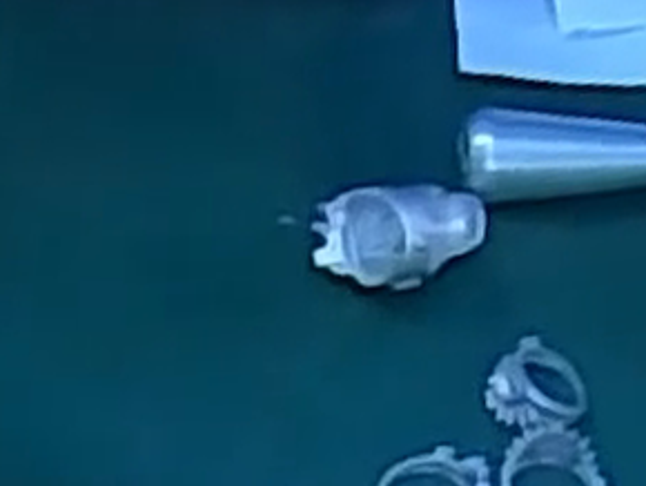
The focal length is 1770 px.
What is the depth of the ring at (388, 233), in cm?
40.7
